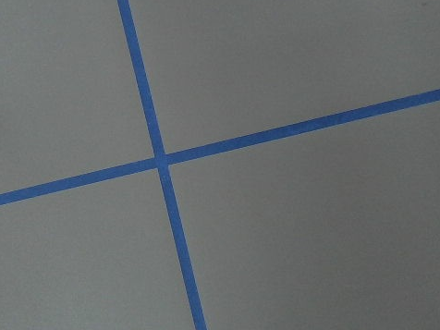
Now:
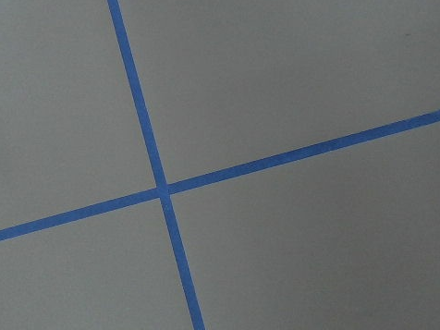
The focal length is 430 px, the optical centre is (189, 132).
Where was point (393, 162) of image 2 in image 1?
[402, 138]
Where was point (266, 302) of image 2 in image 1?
[264, 277]
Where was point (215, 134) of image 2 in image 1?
[217, 104]
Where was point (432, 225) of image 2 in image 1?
[438, 204]
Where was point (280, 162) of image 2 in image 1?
[284, 134]
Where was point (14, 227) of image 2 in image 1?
[7, 194]
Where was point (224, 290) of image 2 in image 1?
[221, 264]
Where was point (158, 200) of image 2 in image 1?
[156, 170]
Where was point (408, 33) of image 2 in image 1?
[425, 2]
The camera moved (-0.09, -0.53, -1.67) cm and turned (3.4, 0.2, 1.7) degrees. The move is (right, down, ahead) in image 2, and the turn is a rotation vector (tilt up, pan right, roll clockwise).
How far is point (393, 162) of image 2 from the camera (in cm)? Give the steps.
Match in image 1: (402, 138)
Lens distortion: small
Without the rotation = (402, 138) rotated by (-3.4, -0.2, -1.7) degrees = (401, 157)
Shift in x = 401 - 393 = 8 px, too small to triangulate
Estimated depth ≈ 39.7 cm
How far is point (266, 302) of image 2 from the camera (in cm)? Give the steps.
Match in image 1: (264, 277)
Lens distortion: small
Without the rotation = (264, 277) rotated by (-3.4, -0.2, -1.7) degrees = (269, 304)
Shift in x = 269 - 266 = 3 px, too small to triangulate
Estimated depth ≈ 40.0 cm
